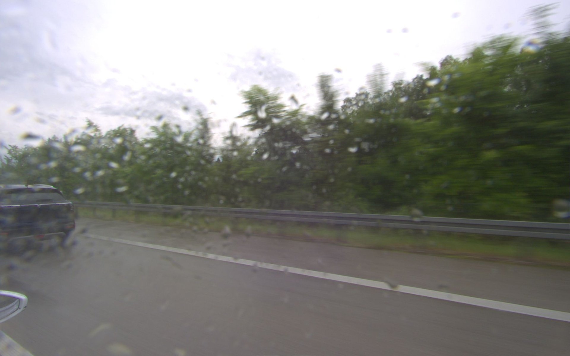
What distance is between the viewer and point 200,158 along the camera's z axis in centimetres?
1592

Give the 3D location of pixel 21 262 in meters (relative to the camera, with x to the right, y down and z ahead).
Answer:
(-4.81, 1.38, 5.32)

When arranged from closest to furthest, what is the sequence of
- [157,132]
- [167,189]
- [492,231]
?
[492,231]
[167,189]
[157,132]

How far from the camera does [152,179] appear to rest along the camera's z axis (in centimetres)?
1830

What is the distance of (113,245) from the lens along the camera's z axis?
6.62 m

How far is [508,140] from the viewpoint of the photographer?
851 centimetres

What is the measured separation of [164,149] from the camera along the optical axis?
16205mm

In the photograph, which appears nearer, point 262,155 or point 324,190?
point 324,190

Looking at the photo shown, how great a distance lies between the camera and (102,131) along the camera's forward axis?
20.8 meters

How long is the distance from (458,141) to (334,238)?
487cm

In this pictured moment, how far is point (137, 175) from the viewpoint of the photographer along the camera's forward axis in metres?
16.4

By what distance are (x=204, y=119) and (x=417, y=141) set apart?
11.3 m

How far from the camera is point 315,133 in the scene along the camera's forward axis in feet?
39.1

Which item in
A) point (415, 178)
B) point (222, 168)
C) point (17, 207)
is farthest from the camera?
point (222, 168)

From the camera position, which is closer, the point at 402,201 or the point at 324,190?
the point at 402,201

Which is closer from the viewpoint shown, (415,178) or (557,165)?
(557,165)

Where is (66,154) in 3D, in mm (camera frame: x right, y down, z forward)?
(-18849, -2422, 25051)

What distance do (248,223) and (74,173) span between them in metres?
18.8

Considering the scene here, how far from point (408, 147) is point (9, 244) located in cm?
1094

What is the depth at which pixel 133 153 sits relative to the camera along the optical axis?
20.4 metres

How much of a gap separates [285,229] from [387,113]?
519 cm

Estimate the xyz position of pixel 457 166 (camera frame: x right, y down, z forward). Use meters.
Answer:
(5.40, -0.51, 9.11)

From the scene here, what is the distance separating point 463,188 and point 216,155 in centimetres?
1179
